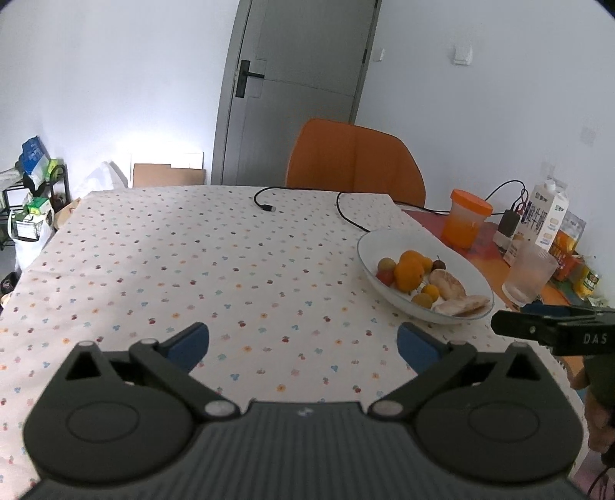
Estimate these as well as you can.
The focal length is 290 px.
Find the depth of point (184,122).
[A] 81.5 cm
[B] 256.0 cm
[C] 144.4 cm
C
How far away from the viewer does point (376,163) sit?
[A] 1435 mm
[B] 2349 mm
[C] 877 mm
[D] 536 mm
C
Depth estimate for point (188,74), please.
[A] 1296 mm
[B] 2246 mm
A
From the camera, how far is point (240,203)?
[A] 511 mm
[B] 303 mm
A
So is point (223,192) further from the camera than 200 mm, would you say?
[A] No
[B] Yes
B
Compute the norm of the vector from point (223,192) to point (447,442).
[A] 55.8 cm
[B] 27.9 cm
A
